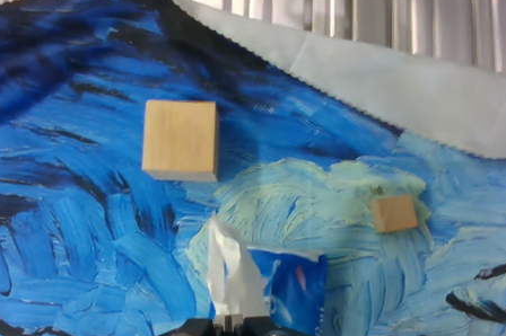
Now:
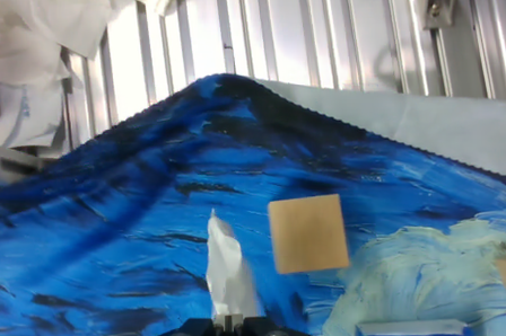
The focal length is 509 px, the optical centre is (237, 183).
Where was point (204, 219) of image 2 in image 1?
[95, 122]
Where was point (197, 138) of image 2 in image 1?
[101, 43]
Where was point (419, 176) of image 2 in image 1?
[309, 113]
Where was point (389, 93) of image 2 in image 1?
[294, 28]
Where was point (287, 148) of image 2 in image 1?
[187, 66]
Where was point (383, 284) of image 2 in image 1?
[257, 209]
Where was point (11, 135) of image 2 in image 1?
out of view
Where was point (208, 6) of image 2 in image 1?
out of view
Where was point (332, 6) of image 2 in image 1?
out of view
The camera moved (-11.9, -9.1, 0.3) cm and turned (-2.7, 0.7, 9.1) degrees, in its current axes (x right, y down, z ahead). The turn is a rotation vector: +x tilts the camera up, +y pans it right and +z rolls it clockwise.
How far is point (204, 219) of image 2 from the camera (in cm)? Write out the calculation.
Same point in image 1: (95, 122)
Lens distortion: small
Without the rotation = (95, 122) rotated by (2.7, -0.7, -9.1) degrees = (78, 121)
Parallax in x = 78 - 204 = -126 px
Pixels from centre = 78 - 237 = -159 px
Depth = (focal length * move right - pixels from centre * move ahead) / parallax = (509 * (-11.9) - (-159) * 0.3) / (-126) = (-6057.1 - (-47.7)) / (-126) = -6009.4 / (-126) = 47.7 cm
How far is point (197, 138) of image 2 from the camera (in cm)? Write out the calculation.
Same point in image 1: (101, 43)
Lens distortion: small
Without the rotation = (101, 43) rotated by (2.7, -0.7, -9.1) degrees = (70, 41)
Parallax in x = 70 - 197 = -127 px
Pixels from centre = 70 - 237 = -167 px
Depth = (focal length * move right - pixels from centre * move ahead) / parallax = (509 * (-11.9) - (-167) * 0.3) / (-127) = (-6057.1 - (-50.1)) / (-127) = -6007 / (-127) = 47.3 cm
